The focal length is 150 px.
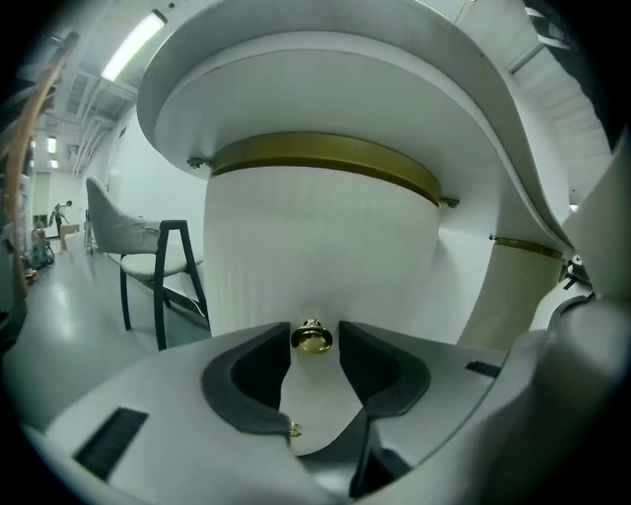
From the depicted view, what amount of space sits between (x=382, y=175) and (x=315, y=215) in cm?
6.0

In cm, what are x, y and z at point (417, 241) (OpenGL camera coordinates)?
(8.9, 0.7, -11.4)

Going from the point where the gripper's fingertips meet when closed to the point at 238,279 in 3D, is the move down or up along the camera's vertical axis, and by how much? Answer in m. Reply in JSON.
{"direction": "up", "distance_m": 0.029}

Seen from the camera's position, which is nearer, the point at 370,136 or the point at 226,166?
the point at 370,136

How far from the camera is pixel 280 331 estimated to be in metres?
0.084

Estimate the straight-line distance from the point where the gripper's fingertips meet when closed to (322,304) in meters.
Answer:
0.014

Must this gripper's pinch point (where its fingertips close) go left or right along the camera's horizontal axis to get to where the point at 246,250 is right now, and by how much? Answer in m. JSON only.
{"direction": "left", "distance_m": 0.059}

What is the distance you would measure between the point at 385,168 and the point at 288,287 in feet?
0.380

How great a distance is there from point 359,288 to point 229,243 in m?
0.107

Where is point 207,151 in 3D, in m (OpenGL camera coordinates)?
(-0.107, 0.099, -0.115)

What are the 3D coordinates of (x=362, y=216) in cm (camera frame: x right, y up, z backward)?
(3.4, 2.3, -10.1)

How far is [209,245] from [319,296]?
0.109 metres

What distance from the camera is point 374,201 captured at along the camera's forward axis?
0.329 feet

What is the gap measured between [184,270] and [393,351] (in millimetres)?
808

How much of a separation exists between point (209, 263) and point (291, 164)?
113mm

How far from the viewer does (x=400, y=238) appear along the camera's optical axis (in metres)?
0.108

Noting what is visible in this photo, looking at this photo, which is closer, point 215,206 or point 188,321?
point 215,206

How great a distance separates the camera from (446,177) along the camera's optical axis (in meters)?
0.107

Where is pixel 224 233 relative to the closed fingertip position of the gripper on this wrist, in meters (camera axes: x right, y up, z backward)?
(-0.082, 0.067, -0.001)

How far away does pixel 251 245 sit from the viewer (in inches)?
4.14

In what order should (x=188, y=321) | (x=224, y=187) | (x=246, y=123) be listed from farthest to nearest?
(x=188, y=321) → (x=224, y=187) → (x=246, y=123)

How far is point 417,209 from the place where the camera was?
0.109m

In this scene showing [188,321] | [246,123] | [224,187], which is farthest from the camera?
[188,321]

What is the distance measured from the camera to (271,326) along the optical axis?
0.089 m

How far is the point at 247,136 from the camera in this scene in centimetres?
9.9

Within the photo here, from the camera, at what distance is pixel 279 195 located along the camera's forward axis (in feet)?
0.324
